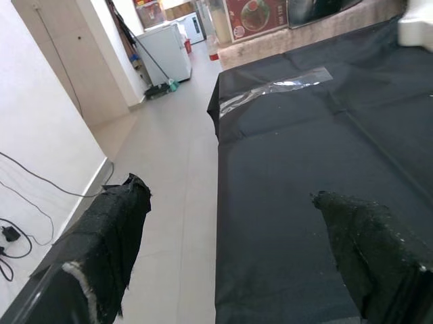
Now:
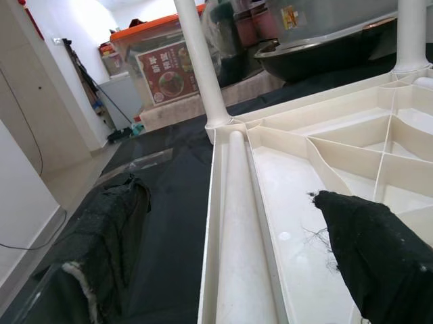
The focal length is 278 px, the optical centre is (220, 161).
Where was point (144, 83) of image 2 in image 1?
[223, 14]
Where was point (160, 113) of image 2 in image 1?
[240, 49]
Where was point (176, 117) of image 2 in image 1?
[258, 55]
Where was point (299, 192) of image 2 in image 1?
out of view
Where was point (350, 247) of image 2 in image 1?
on the gripper
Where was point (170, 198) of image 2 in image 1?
[381, 112]
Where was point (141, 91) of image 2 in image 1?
[219, 24]
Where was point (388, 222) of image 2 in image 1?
on the gripper
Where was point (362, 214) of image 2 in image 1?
on the gripper
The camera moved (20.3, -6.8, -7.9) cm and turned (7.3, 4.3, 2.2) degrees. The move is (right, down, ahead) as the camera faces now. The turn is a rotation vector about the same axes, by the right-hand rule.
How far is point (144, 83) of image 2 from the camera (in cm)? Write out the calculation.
Same point in image 1: (223, 14)
Lens distortion: small
Corrected for the turn = (223, 14) rotated by (-7.3, -4.3, -2.2) degrees = (198, 57)
Parallax in x = 198 - 144 = 54 px
Pixels from centre = 198 - 220 = -22 px
Depth = (focal length × move right - pixels from centre × move ahead) / parallax = (278 × 20.3 - (-22) × (-7.9)) / 54 = (5643.4 - 173.8) / 54 = 5469.6 / 54 = 101.3 cm
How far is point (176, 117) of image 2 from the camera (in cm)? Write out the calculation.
Same point in image 1: (258, 55)
Lens distortion: small
Corrected for the turn = (258, 55) rotated by (-7.3, -4.3, -2.2) degrees = (233, 94)
Parallax in x = 233 - 176 = 57 px
Pixels from centre = 233 - 220 = 13 px
Depth = (focal length × move right - pixels from centre × move ahead) / parallax = (278 × 20.3 - 13 × (-7.9)) / 57 = (5643.4 - (-102.7)) / 57 = 5746.1 / 57 = 100.8 cm
